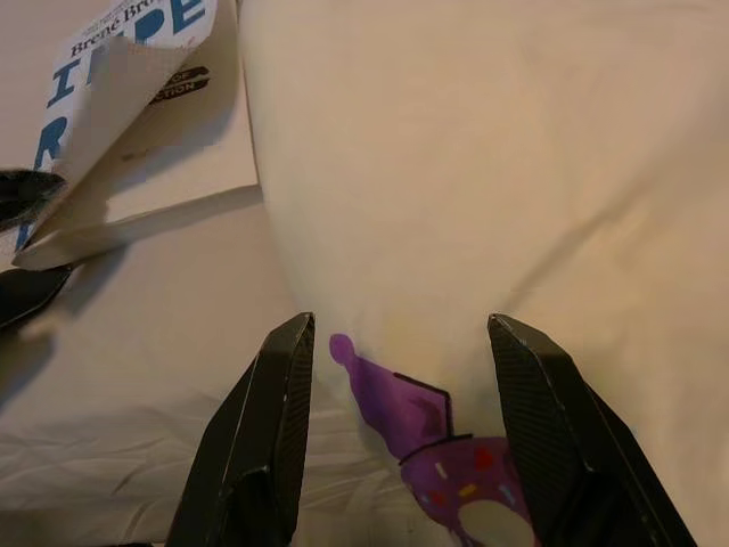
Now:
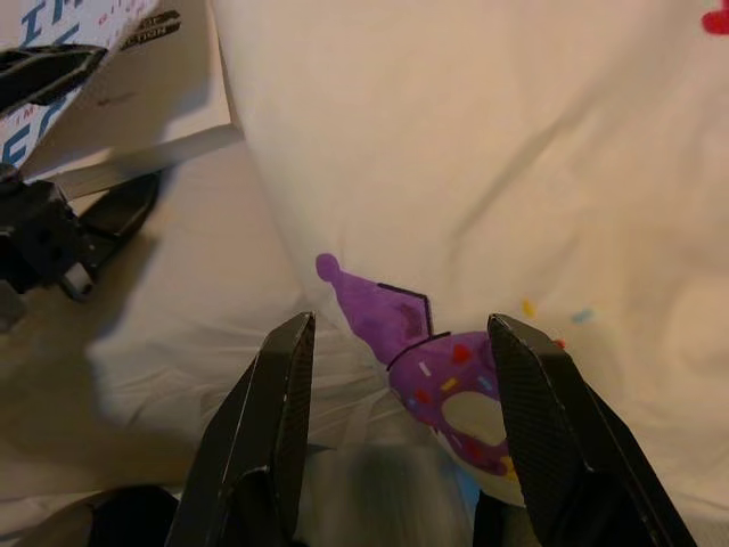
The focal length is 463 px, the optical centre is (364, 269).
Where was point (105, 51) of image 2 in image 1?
moved
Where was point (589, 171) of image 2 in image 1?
[634, 268]
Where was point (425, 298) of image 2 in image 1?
[446, 394]
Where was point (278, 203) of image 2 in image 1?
[293, 273]
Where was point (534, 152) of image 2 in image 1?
[573, 242]
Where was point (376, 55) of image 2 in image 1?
[406, 126]
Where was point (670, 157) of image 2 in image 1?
out of view
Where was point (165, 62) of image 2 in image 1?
[192, 115]
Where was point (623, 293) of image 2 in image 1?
[672, 409]
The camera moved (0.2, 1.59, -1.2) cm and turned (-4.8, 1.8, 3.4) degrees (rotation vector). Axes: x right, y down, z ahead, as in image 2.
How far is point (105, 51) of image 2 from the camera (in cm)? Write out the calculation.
Same point in image 1: it moved, so can't triangulate
Estimated depth ≈ 22.4 cm
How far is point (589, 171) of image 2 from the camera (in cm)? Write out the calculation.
Same point in image 1: (634, 268)
Lens distortion: small
Corrected for the turn = (634, 268) rotated by (4.8, -1.8, -3.4) degrees = (614, 214)
Parallax in y = 214 - 171 = 43 px
Pixels from centre = 214 - 269 = -55 px
Depth = (focal length * move down - pixels from centre * move ahead) / parallax = (463 * 1.59 - (-55) * (-1.2)) / 43 = (736.17 - 66) / 43 = 670.17 / 43 = 15.6 cm
